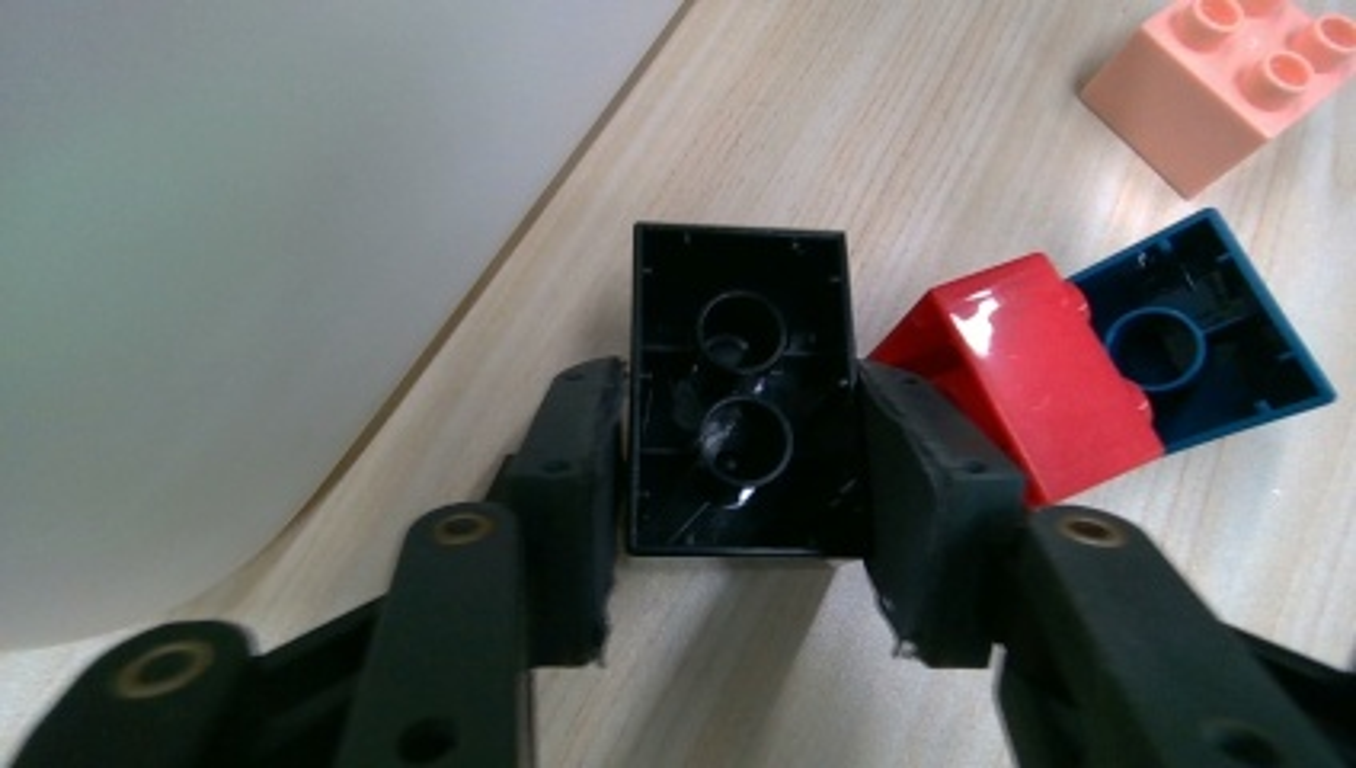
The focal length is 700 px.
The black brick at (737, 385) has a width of 1.2 inches.
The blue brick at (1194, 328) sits 4.0 inches from the camera.
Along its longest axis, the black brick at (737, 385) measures 1.7 inches.
